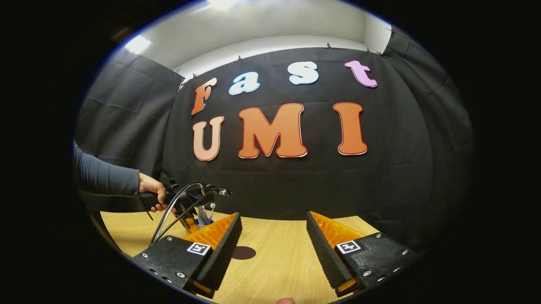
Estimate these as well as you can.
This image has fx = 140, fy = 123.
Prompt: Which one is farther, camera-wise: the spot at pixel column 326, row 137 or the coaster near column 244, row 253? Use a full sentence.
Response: In this photo, of the spot at pixel column 326, row 137 and the coaster near column 244, row 253, the more distant one is the spot at pixel column 326, row 137.

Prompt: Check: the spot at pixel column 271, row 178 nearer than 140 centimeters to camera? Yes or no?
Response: Yes.

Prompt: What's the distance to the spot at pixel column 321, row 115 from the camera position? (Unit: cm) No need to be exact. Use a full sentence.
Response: The spot at pixel column 321, row 115 appears at a camera distance of 61 centimeters.

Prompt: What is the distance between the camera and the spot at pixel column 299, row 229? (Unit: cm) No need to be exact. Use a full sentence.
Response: The z-distance from the camera to the spot at pixel column 299, row 229 is 54 centimeters.

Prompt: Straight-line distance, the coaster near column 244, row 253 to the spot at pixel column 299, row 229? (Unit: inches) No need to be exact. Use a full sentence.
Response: As the crow flies, the coaster near column 244, row 253 to the spot at pixel column 299, row 229 is 12 inches.

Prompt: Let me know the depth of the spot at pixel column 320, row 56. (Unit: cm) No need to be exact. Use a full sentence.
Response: In this image, the depth of the spot at pixel column 320, row 56 is roughly 65 centimeters.

